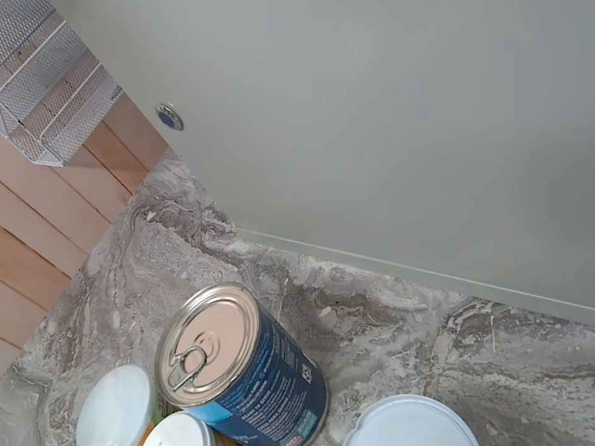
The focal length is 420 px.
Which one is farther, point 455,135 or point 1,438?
point 1,438

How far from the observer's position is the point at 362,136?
10.02 inches

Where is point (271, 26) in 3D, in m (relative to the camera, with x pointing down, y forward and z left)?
(-0.094, 0.228, 0.015)

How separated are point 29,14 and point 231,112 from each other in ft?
1.560

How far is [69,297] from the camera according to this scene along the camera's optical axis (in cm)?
62.3

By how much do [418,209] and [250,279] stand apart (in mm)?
226

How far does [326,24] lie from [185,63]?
124 millimetres

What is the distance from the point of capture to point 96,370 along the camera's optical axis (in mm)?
483

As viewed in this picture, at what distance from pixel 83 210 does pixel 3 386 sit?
0.973 ft

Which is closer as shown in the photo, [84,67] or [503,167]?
[503,167]

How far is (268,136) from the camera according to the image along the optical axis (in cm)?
30.7

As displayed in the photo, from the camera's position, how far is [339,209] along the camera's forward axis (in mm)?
332

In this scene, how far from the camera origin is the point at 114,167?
2.518 feet

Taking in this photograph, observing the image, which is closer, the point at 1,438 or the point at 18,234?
the point at 1,438

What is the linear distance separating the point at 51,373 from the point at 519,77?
1.949ft

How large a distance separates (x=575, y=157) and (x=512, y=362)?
14.5 cm

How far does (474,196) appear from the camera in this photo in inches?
9.67

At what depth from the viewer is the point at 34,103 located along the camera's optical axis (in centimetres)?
59.2

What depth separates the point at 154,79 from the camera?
33.1 cm

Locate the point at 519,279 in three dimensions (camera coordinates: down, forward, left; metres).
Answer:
(0.036, 0.281, -0.141)

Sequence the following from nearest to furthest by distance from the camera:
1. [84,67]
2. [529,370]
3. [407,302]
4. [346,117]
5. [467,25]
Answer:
1. [467,25]
2. [346,117]
3. [529,370]
4. [407,302]
5. [84,67]

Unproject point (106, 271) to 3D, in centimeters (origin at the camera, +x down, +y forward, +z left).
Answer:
(7.1, 61.6, 29.3)

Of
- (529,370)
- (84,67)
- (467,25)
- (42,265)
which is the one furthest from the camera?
(42,265)
